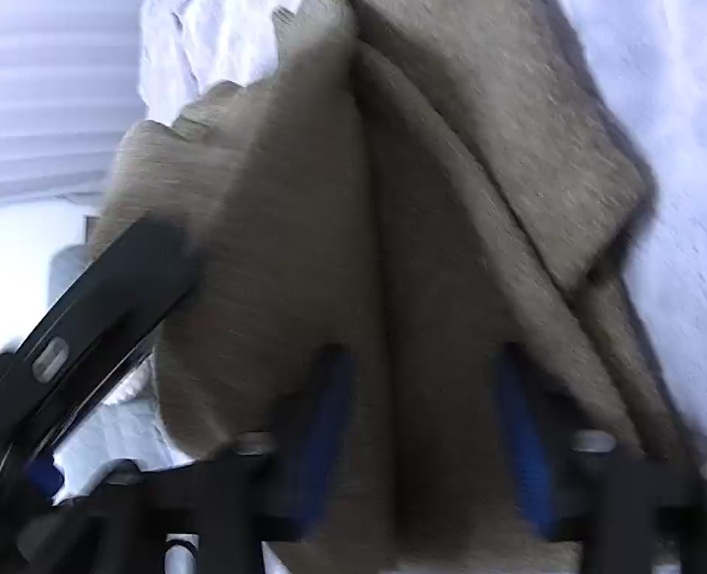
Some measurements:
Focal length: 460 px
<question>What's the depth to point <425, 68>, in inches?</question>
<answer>Around 5.0 in.</answer>
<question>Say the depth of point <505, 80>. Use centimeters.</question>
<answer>I'd say 10.3 cm.</answer>
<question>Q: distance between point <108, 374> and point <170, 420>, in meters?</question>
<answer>I'd say 0.027 m.</answer>
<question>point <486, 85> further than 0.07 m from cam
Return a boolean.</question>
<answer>true</answer>
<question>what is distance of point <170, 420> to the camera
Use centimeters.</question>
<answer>Somewhere near 11.0 cm.</answer>
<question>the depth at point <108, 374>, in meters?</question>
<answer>Looks like 0.089 m.</answer>
